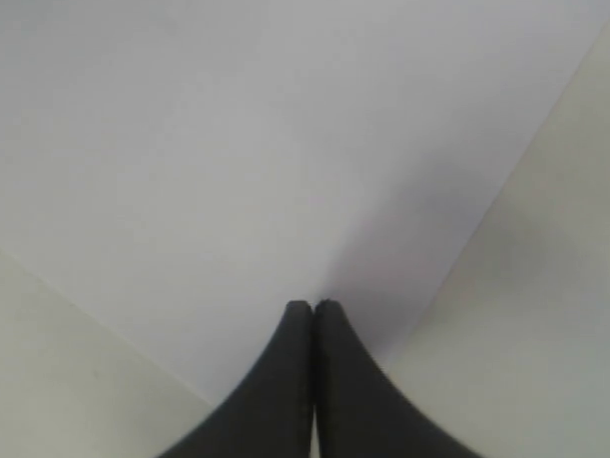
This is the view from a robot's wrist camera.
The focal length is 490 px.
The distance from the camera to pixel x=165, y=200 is 14.1cm.
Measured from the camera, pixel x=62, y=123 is 14.8cm away.
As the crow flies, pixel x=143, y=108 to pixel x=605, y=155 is 13.4cm.
